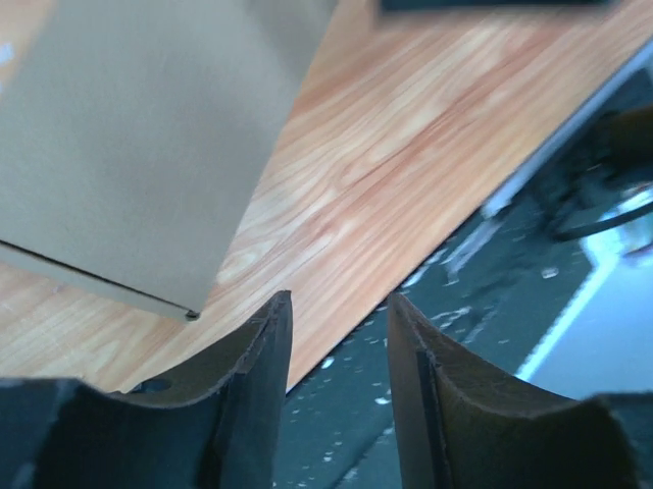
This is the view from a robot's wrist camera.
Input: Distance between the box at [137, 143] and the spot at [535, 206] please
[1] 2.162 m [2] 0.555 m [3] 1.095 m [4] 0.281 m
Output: 4
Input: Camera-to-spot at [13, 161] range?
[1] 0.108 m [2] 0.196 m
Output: 2
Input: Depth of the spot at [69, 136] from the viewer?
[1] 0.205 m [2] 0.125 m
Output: 1
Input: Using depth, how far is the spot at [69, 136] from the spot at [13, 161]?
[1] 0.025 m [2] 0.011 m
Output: 1
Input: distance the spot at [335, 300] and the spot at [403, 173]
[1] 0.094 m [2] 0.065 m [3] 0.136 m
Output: 1
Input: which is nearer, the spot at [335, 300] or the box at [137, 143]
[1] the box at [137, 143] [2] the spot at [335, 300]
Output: 1
